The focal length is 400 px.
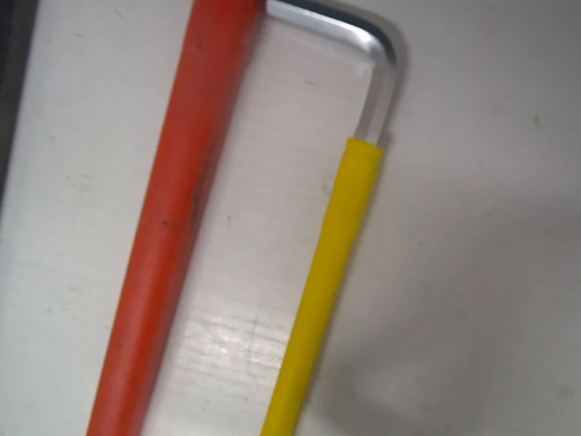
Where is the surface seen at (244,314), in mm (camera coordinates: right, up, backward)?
(-13, -27, -118)

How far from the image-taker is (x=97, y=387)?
131 millimetres

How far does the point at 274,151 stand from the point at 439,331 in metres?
0.065

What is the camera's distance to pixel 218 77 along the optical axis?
0.106 meters

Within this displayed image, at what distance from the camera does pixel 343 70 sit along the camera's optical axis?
0.346ft

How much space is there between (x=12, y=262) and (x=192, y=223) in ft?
0.203

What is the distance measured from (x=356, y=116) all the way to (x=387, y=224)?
0.091ft

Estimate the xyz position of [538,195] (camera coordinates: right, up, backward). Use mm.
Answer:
(64, 6, -96)

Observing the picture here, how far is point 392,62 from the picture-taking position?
0.334 ft

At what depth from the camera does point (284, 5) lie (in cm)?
10.7

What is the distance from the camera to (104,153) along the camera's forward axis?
12.3cm

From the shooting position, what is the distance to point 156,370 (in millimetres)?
124

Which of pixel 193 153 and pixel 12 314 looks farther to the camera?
pixel 12 314

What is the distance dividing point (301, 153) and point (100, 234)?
0.210 ft

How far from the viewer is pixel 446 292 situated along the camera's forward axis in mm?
104

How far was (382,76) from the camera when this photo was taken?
0.338ft

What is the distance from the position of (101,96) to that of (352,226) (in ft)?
0.254

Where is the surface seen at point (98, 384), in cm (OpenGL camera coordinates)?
(-5.9, -4.9, -13.1)

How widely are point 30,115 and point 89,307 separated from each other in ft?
0.176

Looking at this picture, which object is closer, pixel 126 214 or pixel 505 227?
pixel 505 227
